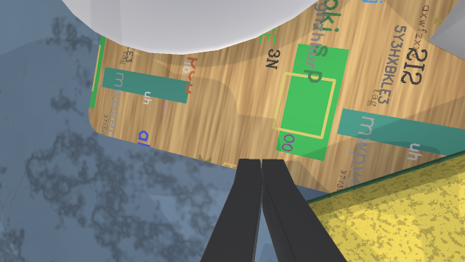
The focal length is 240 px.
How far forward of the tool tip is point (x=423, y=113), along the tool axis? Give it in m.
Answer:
~0.021 meters
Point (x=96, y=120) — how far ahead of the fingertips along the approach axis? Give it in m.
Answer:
~0.058 meters
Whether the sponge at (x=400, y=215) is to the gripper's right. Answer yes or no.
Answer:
yes
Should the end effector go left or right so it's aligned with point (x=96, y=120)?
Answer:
left
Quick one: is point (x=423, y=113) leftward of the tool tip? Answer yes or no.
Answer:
no
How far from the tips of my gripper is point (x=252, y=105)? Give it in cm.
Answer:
~4.4 centimeters
